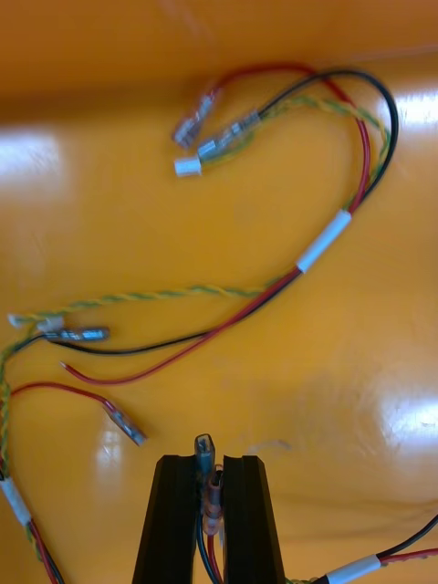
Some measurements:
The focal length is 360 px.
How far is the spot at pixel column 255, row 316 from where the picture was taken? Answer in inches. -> Roughly 5.3 inches from the viewpoint.
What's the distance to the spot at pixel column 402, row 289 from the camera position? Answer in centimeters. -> Its depth is about 13.0 centimeters.
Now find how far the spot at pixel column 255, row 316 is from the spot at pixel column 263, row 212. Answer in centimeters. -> 3.8 centimeters or so.
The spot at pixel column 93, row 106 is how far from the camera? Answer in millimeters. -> That's 114 millimeters.
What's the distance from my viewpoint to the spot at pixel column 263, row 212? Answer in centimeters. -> The camera is 12.3 centimeters from the spot at pixel column 263, row 212.
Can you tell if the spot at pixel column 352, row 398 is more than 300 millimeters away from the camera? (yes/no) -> No.
